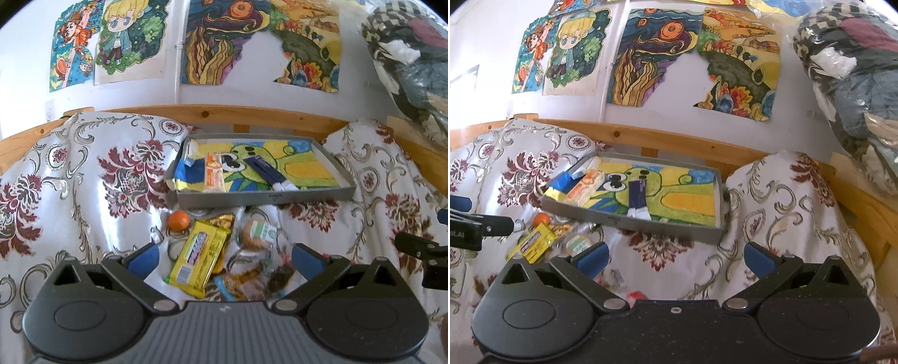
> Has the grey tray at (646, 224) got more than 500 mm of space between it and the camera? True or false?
false
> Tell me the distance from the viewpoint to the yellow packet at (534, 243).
288 mm
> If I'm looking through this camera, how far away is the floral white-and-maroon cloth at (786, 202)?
329 mm
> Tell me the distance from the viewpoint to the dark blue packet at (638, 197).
427 mm
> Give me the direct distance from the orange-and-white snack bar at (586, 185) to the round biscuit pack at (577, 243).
160 mm
